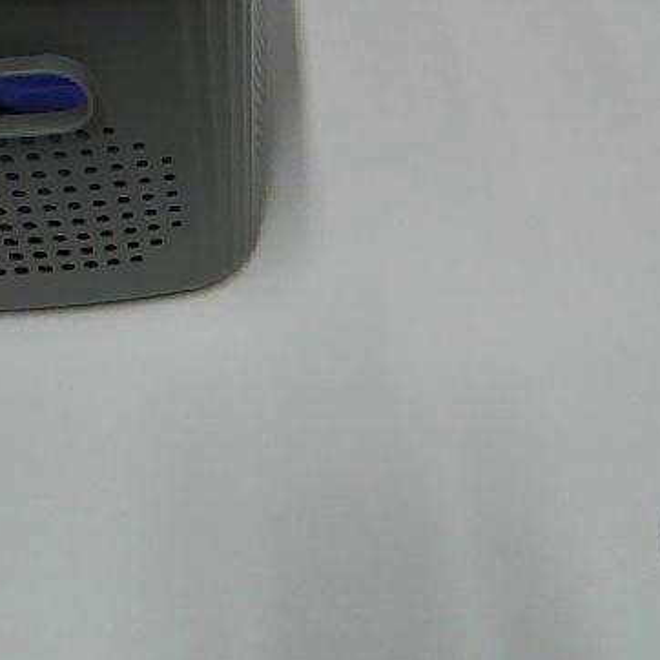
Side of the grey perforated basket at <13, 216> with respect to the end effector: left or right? left
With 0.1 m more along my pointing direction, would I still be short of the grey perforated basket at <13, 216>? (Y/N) Y
